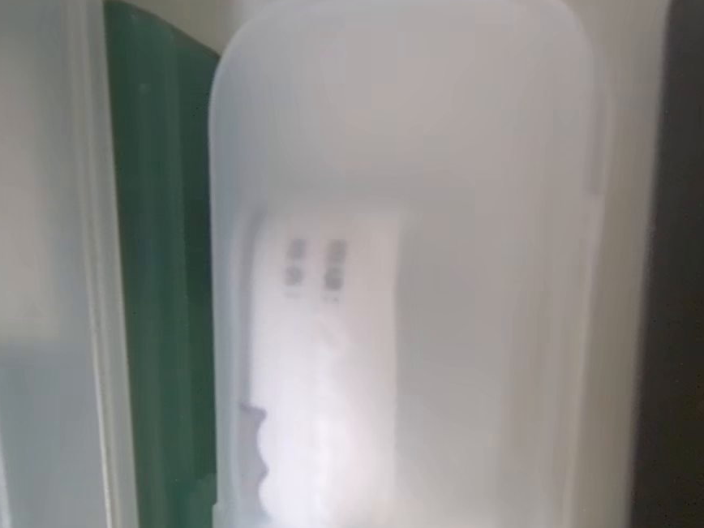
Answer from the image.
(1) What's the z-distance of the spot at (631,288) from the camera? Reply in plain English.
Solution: Looking through the camera, the spot at (631,288) is about 9.4 centimeters away.
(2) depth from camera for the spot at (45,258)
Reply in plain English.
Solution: The distance from the camera to the spot at (45,258) is 10.3 centimeters.
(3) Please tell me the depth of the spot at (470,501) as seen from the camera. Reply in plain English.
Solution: The spot at (470,501) sits 10.2 centimeters from the camera.
